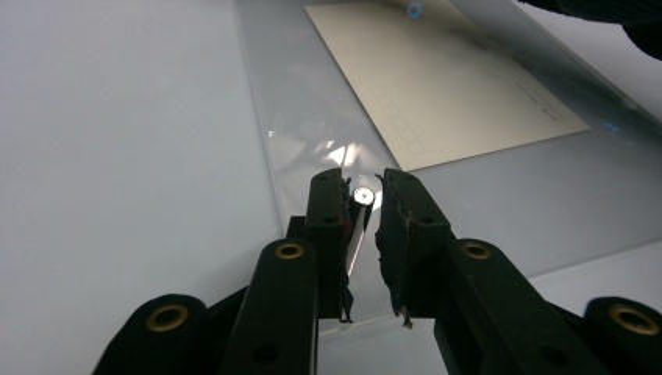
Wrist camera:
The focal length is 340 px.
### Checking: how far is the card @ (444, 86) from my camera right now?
Close to 23 centimetres.

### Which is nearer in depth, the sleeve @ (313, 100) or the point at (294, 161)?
It's the point at (294, 161).

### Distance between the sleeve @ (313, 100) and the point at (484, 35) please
Approximately 17 centimetres.

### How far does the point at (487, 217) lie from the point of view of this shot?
It's about 17 centimetres away.

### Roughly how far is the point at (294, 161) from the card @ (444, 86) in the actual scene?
I'd say 12 centimetres.

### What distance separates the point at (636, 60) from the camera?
The camera is 27 centimetres from the point at (636, 60).

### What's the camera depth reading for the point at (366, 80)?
It's roughly 23 centimetres from the lens.

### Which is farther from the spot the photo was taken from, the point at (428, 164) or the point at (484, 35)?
That's the point at (484, 35).

